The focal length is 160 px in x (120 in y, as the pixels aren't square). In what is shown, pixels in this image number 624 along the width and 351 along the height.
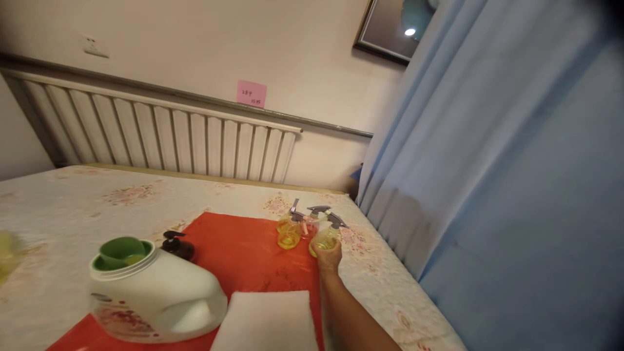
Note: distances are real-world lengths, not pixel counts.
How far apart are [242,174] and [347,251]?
874mm

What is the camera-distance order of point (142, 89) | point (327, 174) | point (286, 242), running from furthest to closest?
point (327, 174) > point (142, 89) > point (286, 242)

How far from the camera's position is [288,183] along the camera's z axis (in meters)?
1.194

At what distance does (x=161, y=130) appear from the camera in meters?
0.865

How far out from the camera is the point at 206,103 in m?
0.790

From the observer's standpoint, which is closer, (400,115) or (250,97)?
(400,115)

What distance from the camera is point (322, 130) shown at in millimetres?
961

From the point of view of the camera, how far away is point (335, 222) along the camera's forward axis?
1.561ft

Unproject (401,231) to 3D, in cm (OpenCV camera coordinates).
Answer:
(37.6, 30.9, 65.5)

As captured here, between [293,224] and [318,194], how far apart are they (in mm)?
558

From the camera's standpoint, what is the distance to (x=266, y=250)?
0.529 metres

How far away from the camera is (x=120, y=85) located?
27.92 inches

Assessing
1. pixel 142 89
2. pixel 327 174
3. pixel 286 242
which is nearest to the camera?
pixel 286 242

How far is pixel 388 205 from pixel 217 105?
108.2cm

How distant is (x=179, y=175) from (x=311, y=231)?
3.016 ft

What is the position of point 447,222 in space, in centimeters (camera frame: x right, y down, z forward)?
(40.8, 18.6, 47.0)

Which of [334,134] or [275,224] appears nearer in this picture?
[275,224]

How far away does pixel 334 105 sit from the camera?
107.4 centimetres

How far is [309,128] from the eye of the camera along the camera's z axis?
0.950 metres

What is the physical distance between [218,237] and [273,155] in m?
0.667

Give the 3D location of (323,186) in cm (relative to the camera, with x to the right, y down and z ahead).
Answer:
(10.3, 11.1, 127.3)

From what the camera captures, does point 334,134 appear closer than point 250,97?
No

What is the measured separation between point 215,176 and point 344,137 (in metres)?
0.932
